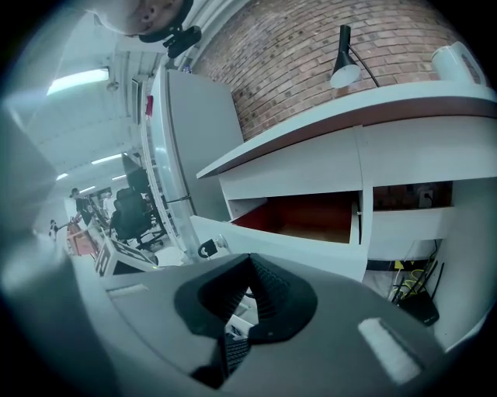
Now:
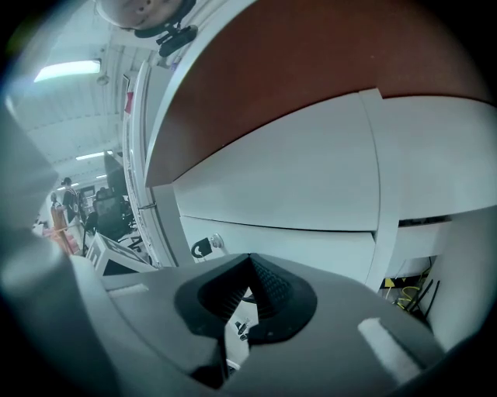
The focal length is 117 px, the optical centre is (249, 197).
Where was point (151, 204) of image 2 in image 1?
[186, 196]
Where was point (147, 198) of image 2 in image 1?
[180, 191]
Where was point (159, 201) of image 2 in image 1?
[193, 193]
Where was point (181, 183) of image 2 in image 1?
[231, 174]
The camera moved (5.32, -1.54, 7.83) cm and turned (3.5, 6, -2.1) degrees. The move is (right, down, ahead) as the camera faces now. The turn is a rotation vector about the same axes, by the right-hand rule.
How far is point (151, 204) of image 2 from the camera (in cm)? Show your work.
In image 1: (186, 196)
Lens distortion: too large to triangulate
Depth ≈ 39.3 cm
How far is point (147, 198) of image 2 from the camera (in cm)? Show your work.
In image 1: (180, 191)
Lens distortion: too large to triangulate
Depth ≈ 37.6 cm
